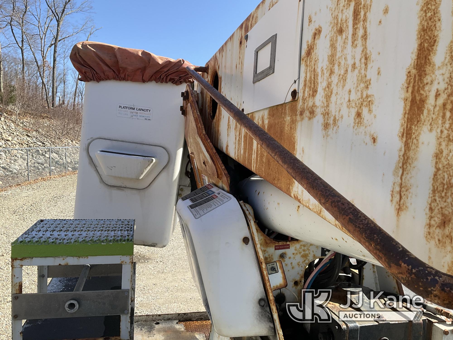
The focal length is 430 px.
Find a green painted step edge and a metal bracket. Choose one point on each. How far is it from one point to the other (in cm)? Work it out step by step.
Green painted step edge: at (71, 250), depth: about 188.8 cm
Metal bracket: at (60, 300), depth: about 182.4 cm
Offset across the image: about 20.0 cm
Depth offset = 188.8 - 182.4 = 6.4 cm
Straight-line distance = sqrt(offset across the image^2 + depth offset^2) = sqrt(20.0^2 + 6.4^2) = 21.0 cm
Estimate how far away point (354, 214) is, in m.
0.97
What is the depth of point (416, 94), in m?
1.03
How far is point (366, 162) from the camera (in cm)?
113.4
